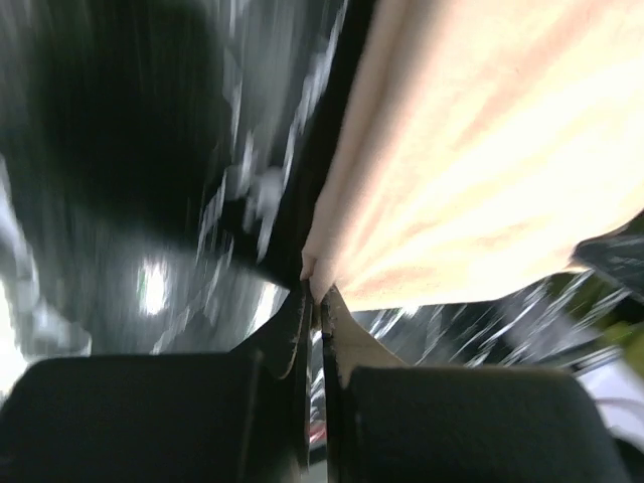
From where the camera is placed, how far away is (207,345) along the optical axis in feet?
0.492

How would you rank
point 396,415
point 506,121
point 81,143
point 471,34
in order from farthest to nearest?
point 506,121 → point 471,34 → point 81,143 → point 396,415

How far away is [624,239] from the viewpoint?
22.7 centimetres

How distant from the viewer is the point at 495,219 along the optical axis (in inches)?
6.86

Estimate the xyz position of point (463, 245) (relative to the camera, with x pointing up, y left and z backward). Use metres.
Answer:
(0.000, -0.063, -0.176)

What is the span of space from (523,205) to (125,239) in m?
0.161

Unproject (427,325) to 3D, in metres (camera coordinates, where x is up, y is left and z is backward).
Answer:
(-0.046, -0.060, -0.226)

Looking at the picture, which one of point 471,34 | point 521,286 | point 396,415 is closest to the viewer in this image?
point 396,415

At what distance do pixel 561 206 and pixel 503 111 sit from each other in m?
0.087

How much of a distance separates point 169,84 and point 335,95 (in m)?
0.043

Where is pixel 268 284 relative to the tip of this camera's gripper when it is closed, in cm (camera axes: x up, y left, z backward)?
(0.5, 1.8, 0.6)

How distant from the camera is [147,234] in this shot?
10.8 cm

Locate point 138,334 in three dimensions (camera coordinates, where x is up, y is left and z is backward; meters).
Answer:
(-0.030, 0.062, -0.130)

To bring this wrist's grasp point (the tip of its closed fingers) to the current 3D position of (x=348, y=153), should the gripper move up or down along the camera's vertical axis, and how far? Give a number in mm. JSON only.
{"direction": "up", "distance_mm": 47}

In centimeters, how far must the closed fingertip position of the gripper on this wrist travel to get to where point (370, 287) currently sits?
2.7

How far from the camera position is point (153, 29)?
7.9cm

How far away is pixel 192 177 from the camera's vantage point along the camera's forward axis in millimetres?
103

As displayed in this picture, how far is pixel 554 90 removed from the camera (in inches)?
5.37

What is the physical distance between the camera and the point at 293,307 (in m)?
0.118

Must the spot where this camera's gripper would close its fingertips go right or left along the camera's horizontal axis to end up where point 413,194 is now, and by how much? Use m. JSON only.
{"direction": "right", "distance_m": 0.033}

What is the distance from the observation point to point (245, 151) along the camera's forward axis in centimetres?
10.5

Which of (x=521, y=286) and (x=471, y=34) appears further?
(x=521, y=286)

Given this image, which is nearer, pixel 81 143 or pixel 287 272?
pixel 81 143

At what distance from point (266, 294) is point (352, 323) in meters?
0.051

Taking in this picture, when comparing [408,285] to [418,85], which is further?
[408,285]

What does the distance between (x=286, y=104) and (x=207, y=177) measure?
2.9 cm

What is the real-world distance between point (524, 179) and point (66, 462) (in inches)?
6.89
